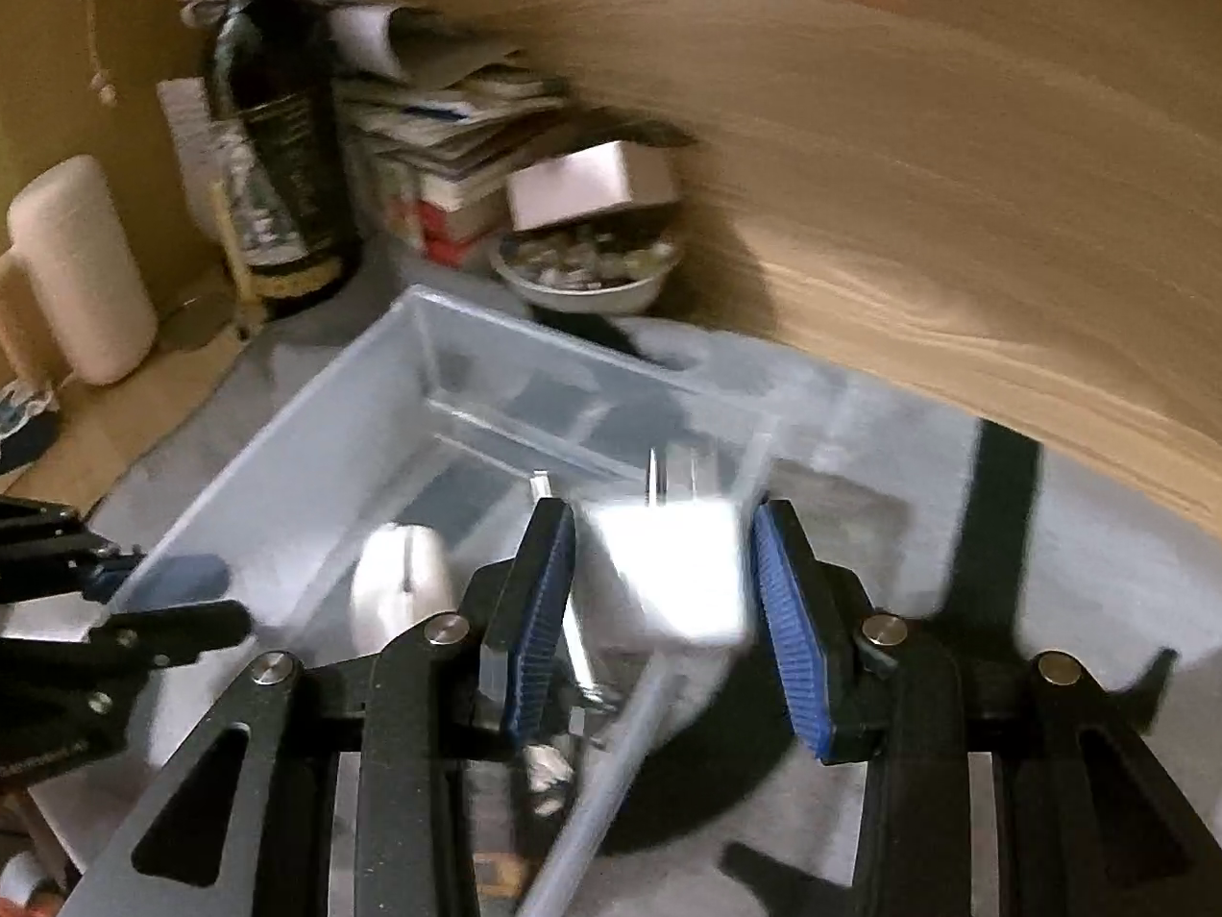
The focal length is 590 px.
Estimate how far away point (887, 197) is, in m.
0.295
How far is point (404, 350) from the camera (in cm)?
23.9
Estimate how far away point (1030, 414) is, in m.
0.316
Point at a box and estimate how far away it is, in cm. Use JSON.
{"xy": [614, 177], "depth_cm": 28.9}
